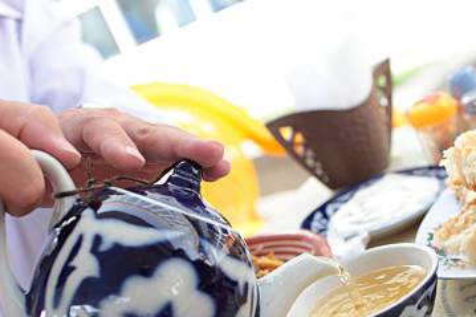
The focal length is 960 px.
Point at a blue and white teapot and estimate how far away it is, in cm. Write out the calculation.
Location: (143, 297)
Edges: (0, 287), (334, 271)
Span in the image = sqrt((334 - 0)**2 + (287 - 271)**2) = 334 px
Actual span ~ 19.3 cm
Distance from the camera = focal length * actual span / span in the image = 960 * 19.3 / 334 = 55.5 cm
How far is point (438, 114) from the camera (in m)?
1.072
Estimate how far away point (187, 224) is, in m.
0.568
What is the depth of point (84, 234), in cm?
55.3
